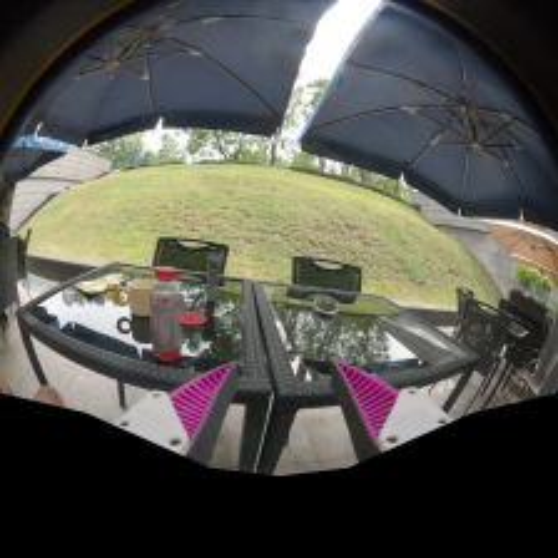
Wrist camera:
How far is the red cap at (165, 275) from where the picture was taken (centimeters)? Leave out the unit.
34.6
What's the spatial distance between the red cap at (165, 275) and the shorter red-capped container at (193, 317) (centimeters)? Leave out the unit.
25.8
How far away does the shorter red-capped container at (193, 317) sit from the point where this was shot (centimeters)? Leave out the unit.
57.3
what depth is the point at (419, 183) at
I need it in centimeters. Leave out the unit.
203.5
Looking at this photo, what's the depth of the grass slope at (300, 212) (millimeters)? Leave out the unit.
4308
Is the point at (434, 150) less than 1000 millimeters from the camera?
no
